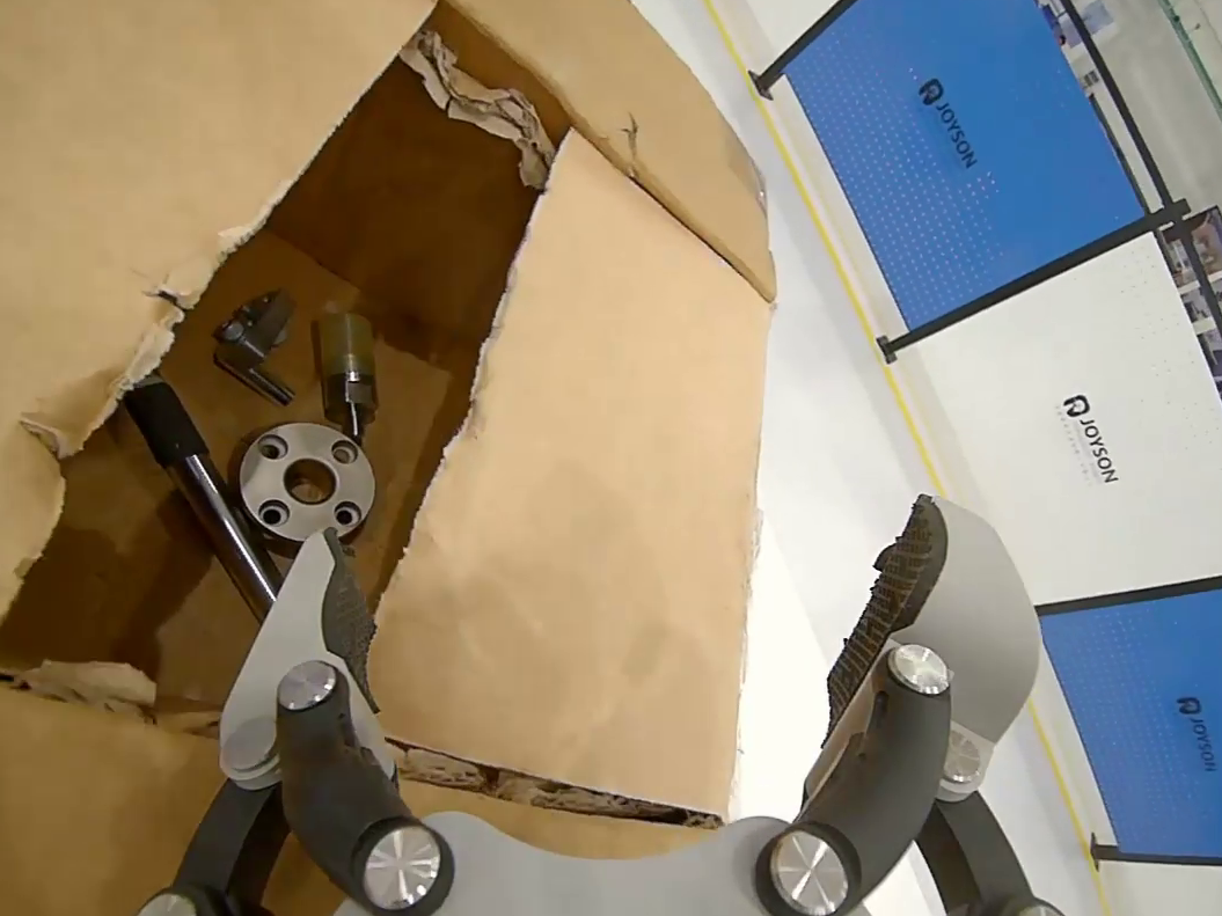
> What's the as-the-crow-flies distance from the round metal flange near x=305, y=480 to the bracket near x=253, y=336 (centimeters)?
7.0
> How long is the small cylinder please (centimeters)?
6.7
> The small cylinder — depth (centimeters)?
27.6
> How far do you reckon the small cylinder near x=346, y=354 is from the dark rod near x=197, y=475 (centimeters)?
9.1
